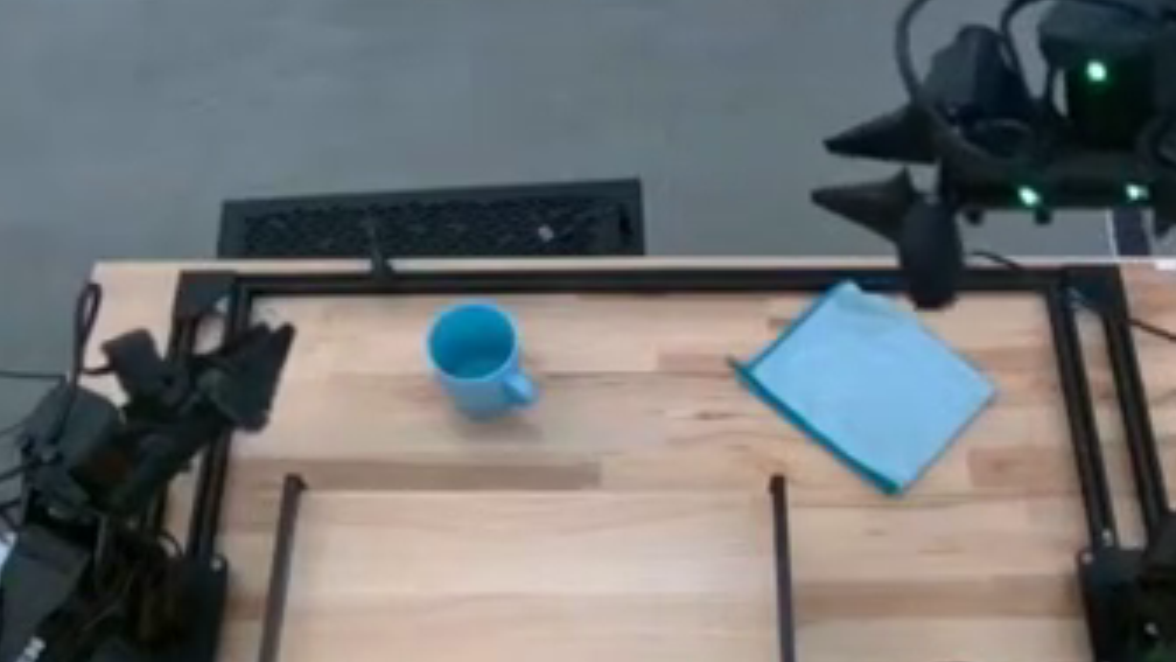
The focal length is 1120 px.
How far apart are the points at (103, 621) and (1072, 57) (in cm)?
81.3
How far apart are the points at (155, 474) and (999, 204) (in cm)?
66.4
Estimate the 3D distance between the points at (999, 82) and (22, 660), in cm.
78.5
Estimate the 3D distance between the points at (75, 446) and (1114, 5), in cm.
72.8
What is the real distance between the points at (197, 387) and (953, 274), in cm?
57.0
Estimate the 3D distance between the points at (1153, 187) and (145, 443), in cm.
74.3
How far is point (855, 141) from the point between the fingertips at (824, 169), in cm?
2.8
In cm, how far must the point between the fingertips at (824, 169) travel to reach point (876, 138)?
3.9
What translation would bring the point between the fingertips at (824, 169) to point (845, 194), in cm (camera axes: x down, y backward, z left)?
2.3, 3.2, -0.8
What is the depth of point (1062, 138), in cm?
63.8
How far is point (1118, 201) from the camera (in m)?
0.64
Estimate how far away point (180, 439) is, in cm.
89.9
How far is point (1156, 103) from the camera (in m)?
0.59
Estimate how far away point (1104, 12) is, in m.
0.57
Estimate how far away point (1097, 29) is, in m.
0.57
